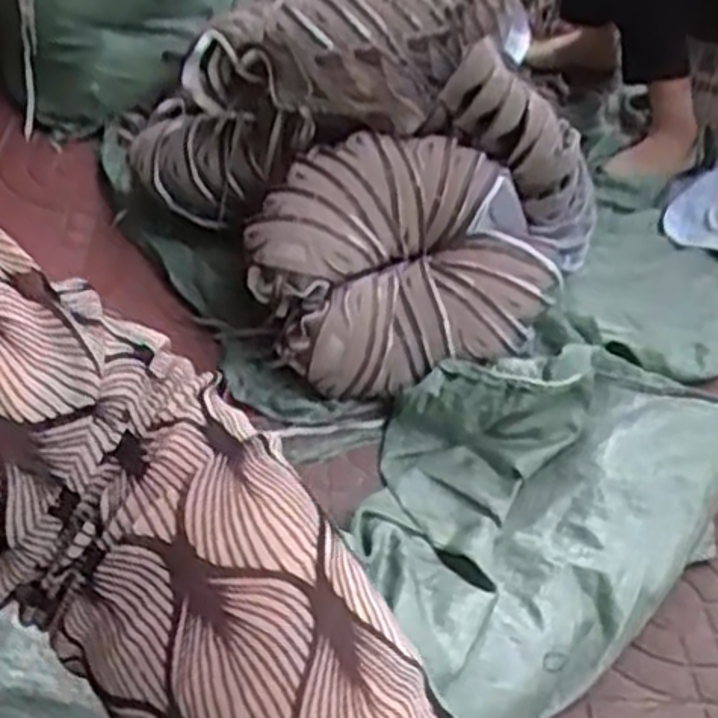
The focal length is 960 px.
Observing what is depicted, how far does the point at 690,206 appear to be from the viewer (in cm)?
161.5

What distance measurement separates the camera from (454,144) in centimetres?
130.6

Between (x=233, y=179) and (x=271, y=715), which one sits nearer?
(x=271, y=715)

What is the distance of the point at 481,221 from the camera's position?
1355 mm

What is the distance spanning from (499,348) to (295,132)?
39.2 centimetres

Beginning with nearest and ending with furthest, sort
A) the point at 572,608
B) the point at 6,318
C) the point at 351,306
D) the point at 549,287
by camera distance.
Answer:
the point at 6,318 < the point at 572,608 < the point at 351,306 < the point at 549,287

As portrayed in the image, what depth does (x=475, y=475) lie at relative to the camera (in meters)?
1.16

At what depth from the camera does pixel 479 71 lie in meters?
1.32

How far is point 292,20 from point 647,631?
84.4 cm

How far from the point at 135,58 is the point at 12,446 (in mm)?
1468

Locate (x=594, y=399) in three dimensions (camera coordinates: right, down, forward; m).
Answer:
(0.303, 0.052, 1.230)

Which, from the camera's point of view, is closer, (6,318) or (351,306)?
(6,318)

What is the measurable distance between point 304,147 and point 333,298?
24.2 centimetres

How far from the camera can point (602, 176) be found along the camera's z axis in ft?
5.94

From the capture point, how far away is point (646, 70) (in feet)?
7.42

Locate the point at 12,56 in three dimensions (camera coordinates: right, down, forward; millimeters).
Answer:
(-540, -472, 1534)

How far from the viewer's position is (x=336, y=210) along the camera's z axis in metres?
1.20

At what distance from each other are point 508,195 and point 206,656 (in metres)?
1.19

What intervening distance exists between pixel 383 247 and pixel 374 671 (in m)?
1.02

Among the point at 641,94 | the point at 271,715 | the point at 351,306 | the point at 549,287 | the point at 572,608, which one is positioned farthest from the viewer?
the point at 641,94

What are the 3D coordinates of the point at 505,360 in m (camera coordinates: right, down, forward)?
(0.179, 0.002, 1.169)

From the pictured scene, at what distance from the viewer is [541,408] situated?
1184mm
